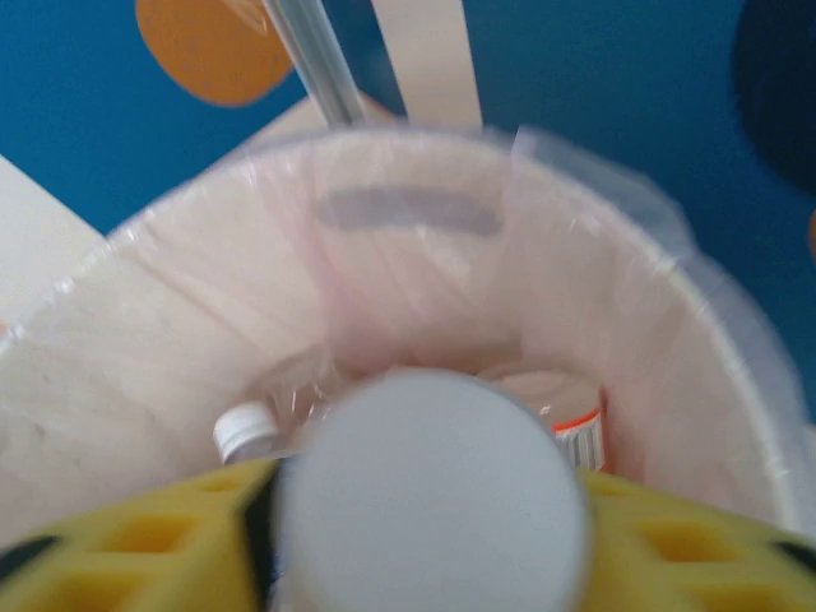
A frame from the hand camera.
The axial distance from the jaws to the bin located at 408,293 is 182 mm.
Measured sideways from the fingers, the position of the bottle located at 431,485 is 2 mm to the right.
On the wrist cam picture, the bottle located at 431,485 is away from where the fingers aim, vertically, by 23 mm up.
From the viewpoint of this photo, the bottle located at 431,485 is 64 mm away.
